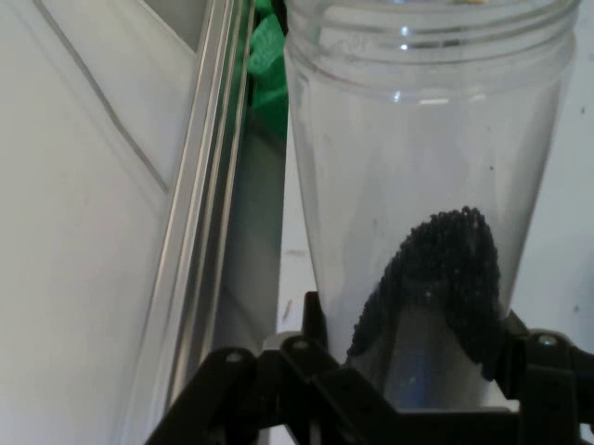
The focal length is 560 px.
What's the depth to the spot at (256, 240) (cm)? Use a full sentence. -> From the viewpoint of this photo, the spot at (256, 240) is 84.1 cm away.
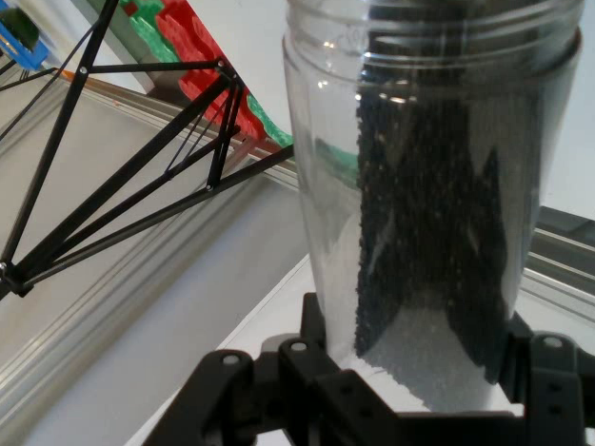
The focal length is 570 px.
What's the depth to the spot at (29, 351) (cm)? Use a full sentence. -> From the viewpoint of this photo, the spot at (29, 351) is 109.7 cm away.
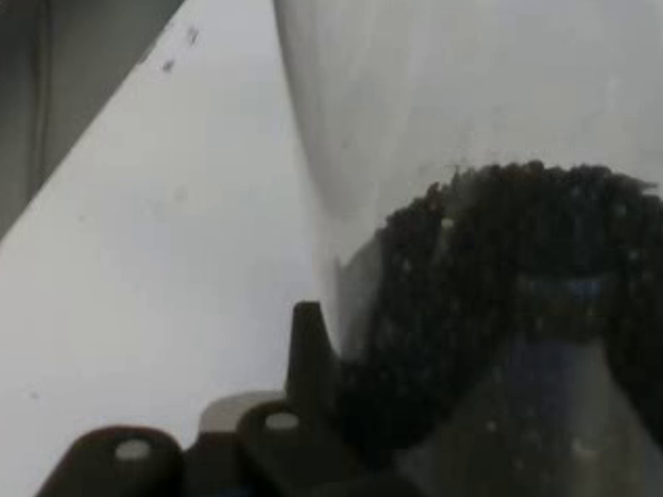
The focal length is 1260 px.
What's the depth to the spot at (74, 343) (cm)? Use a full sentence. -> From the viewpoint of this photo, the spot at (74, 343) is 29.6 cm away.
